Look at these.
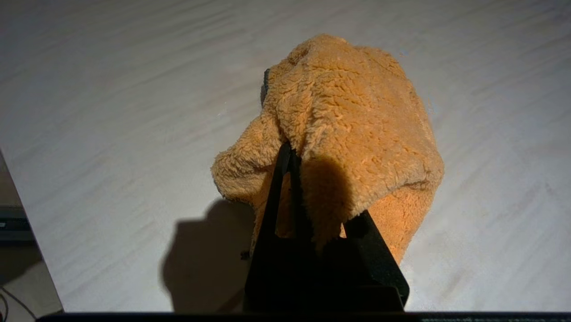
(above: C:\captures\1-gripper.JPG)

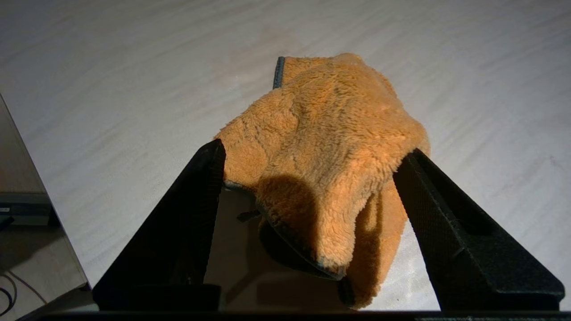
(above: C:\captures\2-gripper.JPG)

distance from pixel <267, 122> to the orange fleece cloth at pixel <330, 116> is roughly 2.8 cm
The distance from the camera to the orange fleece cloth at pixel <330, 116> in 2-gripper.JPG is 10.9 cm.
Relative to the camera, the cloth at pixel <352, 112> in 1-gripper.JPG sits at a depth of 10.8 cm.
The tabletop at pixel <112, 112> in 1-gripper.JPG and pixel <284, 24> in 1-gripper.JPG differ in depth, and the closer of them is the tabletop at pixel <112, 112> in 1-gripper.JPG.
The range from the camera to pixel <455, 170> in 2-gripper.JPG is 22.0 cm.
